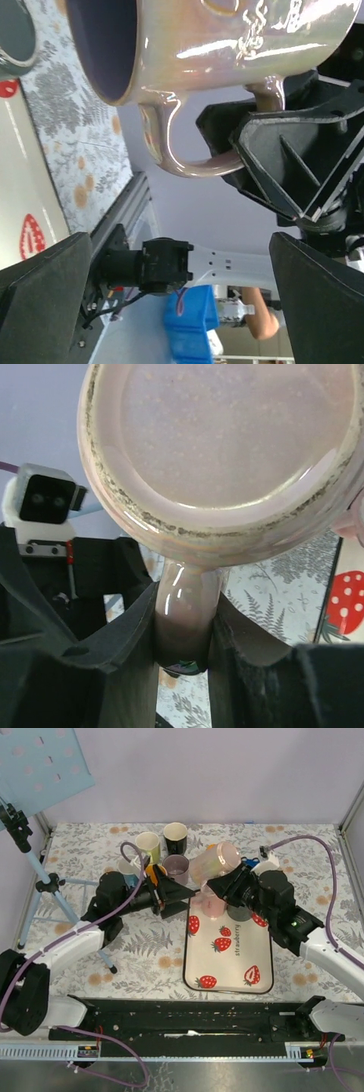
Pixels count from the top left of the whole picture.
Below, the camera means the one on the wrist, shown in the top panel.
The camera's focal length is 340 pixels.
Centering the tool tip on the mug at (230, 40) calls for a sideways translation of 1.9 cm to the right.
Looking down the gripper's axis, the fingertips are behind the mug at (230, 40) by 4.5 cm.
